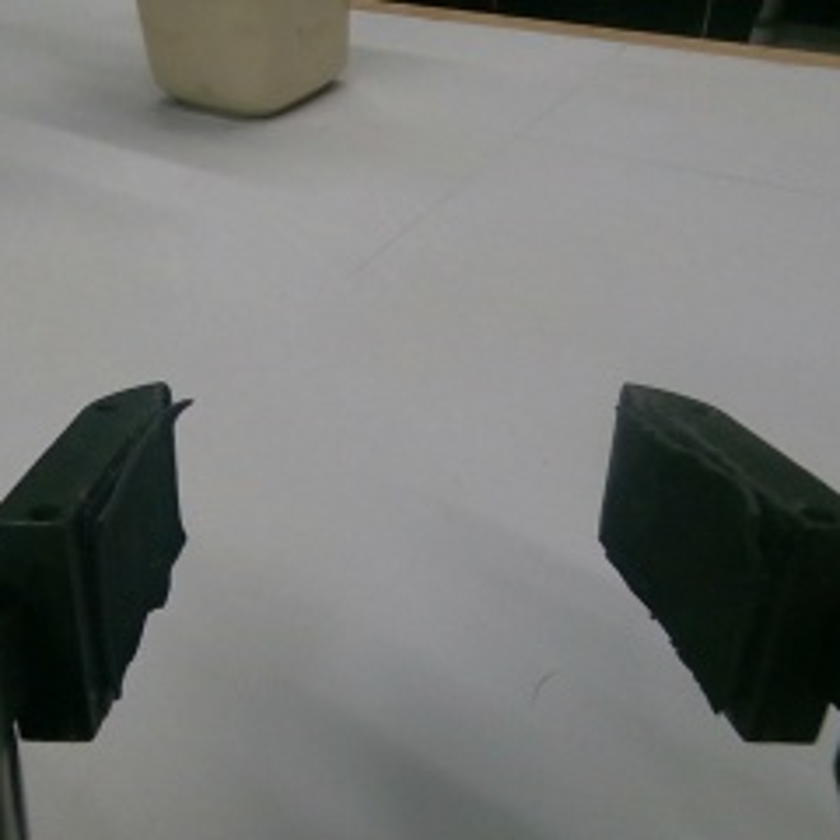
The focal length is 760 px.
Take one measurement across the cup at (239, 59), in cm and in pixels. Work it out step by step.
Actual size ~ 9.5 cm
Edges: (148, 59), (348, 59)
Apparent size = 348 - 148 = 200 px
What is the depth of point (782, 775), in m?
0.12
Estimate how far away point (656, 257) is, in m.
0.25
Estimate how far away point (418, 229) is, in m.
0.27
